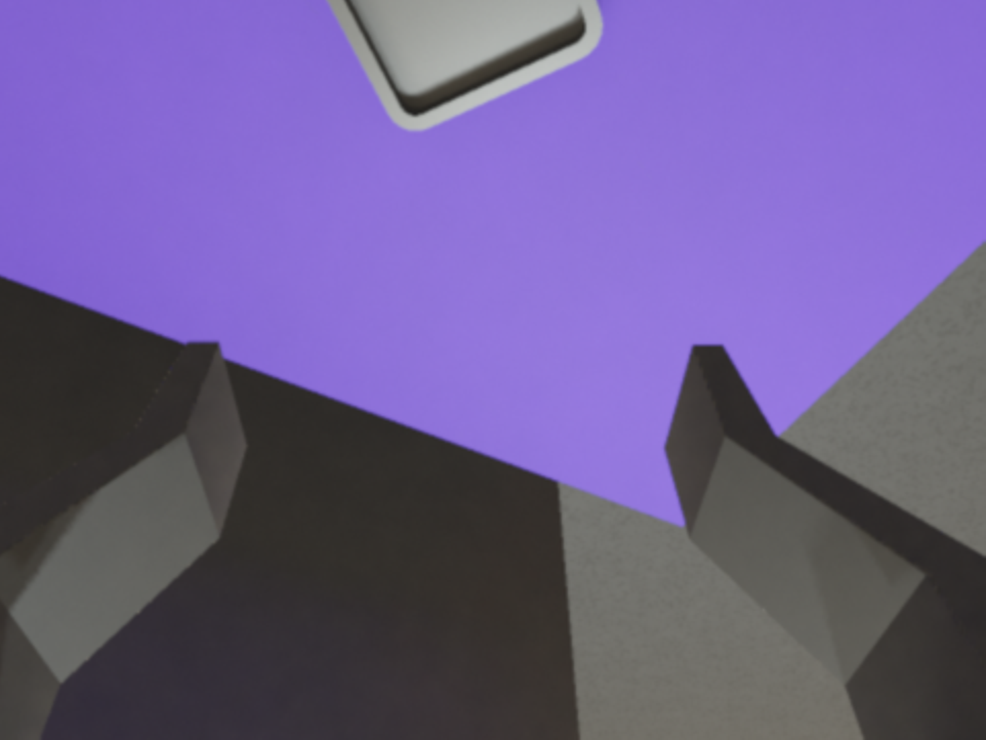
The forward distance from the fingertips along the gripper's axis to the surface at (423,201) is 30.9 cm.
In the pointing direction, the distance still to close between the jaws and the surface at (900,150) is 29.9 cm.
The axial distance from the jaws to the surface at (152,35) is 31.9 cm.
Centering the tool tip on the surface at (900,150) calls for a sideways translation of 24.4 cm to the right.
